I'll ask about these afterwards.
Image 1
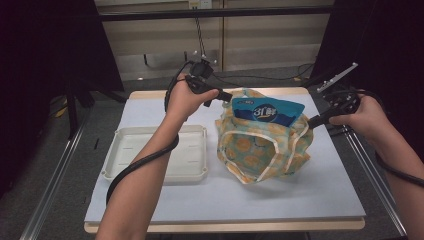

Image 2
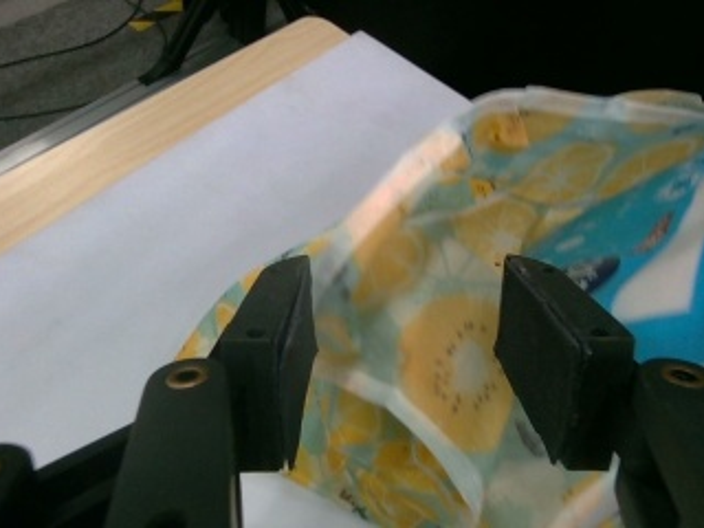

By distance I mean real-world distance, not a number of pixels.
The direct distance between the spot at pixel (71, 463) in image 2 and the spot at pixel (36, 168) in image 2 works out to 37.1 cm.
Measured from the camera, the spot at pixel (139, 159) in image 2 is 37.9 cm away.
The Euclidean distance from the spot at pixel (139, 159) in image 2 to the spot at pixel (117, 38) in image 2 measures 119.7 cm.
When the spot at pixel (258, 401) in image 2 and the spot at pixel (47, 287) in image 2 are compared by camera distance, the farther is the spot at pixel (47, 287) in image 2.
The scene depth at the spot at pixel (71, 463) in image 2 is 6.4 cm.
